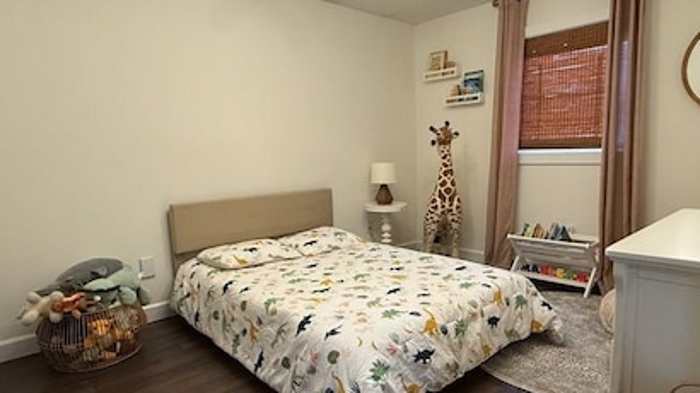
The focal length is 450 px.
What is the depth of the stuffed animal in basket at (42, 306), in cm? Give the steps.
Edges: (19, 316), (61, 316)
Real span ≈ 21.9 cm
Span in the image = 61 − 19 = 42 px
Distance = focal length × real span ÷ span in the image = 450 × 21.9 ÷ 42 = 234.6 cm
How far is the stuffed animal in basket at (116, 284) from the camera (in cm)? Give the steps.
Edges: (79, 288), (149, 300)
Real span ≈ 39.6 cm
Span in the image = √((149 − 79)² + (300 − 288)²) = 71 px
Distance = focal length × real span ÷ span in the image = 450 × 39.6 ÷ 71 = 251.0 cm
